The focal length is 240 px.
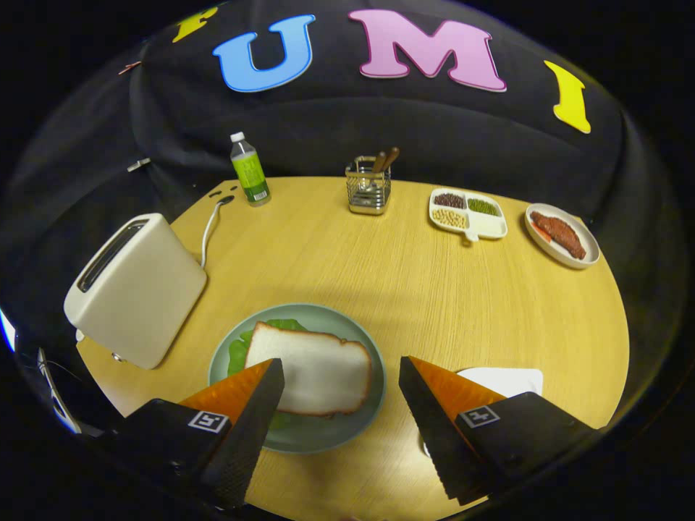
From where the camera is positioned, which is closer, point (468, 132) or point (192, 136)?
point (468, 132)

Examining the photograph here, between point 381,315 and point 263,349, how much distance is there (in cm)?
15.8

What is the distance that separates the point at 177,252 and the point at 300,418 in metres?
0.305

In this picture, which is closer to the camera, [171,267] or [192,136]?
[171,267]

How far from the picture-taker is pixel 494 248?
1.239ft

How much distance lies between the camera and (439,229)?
430 millimetres

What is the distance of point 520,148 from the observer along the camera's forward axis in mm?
441

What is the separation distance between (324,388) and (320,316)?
102mm

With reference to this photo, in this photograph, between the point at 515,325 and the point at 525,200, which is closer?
the point at 515,325

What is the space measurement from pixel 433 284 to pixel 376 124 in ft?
1.593

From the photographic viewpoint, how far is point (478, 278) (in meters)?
0.333

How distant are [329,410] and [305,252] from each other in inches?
11.63

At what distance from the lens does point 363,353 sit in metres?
0.240

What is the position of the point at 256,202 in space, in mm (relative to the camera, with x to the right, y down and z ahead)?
(-226, -170, 549)

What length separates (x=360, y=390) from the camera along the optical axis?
0.211 metres

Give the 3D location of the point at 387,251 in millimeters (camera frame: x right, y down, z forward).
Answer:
(68, -18, 399)

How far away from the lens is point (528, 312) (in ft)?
0.886

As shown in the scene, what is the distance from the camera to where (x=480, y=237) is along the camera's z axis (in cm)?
40.3

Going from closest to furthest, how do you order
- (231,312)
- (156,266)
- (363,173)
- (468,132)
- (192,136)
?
(156,266), (231,312), (363,173), (468,132), (192,136)

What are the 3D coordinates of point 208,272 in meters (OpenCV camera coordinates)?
(-0.266, 0.024, 0.398)

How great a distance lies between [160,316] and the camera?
0.828ft

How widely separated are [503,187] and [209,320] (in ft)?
2.583

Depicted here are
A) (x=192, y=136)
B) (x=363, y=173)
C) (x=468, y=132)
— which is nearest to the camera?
(x=363, y=173)
